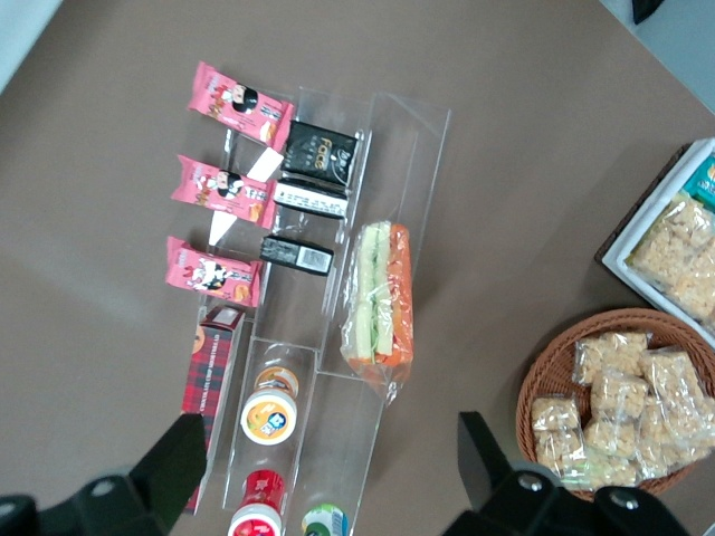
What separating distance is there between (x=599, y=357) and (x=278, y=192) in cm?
47.2

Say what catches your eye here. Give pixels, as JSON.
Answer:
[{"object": "acrylic snack shelf", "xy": [299, 307]}]

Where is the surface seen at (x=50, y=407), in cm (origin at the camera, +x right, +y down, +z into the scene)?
(-43.3, 19.3, 59.2)

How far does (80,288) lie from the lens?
1.865 feet

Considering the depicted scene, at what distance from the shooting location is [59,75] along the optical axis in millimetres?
524

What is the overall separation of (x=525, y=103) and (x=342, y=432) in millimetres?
516

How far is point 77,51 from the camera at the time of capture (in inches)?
20.52

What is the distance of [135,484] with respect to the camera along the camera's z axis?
103 millimetres

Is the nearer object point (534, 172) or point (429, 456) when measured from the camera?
point (534, 172)

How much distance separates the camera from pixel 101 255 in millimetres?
563

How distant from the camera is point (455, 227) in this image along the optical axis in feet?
1.922

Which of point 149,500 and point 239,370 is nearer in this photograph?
point 149,500

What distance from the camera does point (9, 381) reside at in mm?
583

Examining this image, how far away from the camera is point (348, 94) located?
0.547 metres

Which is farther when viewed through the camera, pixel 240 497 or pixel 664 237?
pixel 240 497

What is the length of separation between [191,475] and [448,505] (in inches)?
24.85

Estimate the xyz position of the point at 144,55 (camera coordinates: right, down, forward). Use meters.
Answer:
(-0.269, -0.264, 0.526)

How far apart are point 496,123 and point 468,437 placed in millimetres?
525
